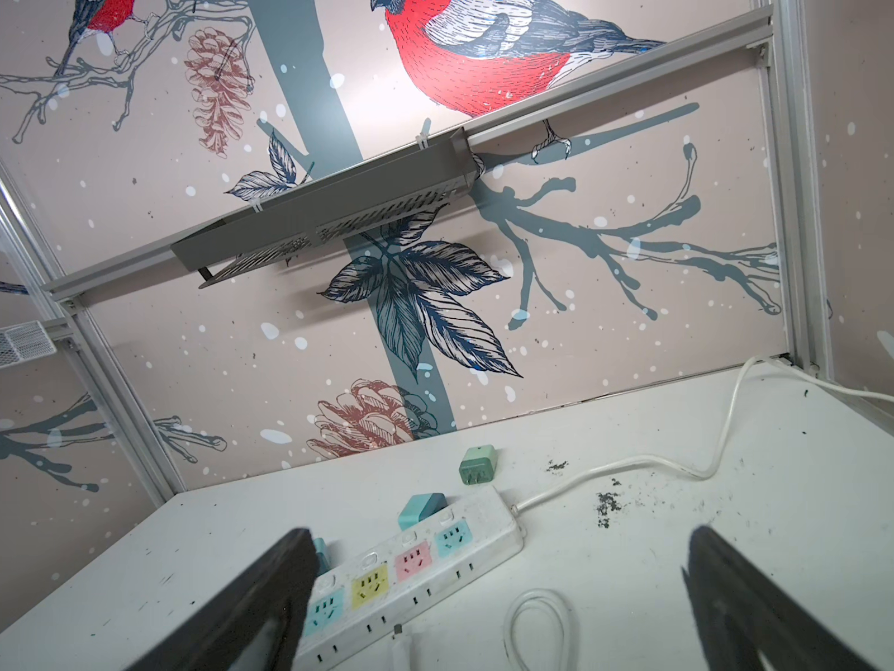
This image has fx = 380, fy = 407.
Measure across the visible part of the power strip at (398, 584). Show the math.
Real size ≈ 7.9 cm
Opposite edges: (376, 546), (416, 614)
Apparent size = √((416 - 376)² + (614 - 546)²) = 79 px
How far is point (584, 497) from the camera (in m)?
0.42
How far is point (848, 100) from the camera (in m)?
0.39
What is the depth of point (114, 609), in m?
0.48
